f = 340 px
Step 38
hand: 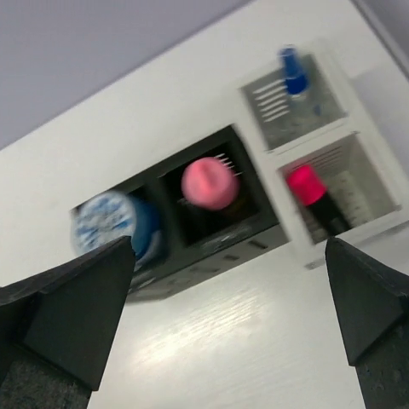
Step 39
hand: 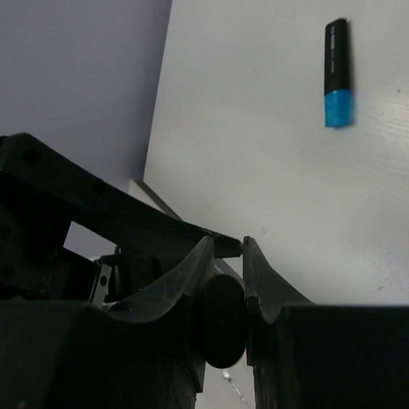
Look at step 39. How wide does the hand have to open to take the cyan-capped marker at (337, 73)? 1.0 in
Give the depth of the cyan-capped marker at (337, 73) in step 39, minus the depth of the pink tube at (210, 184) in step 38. 1.7 in
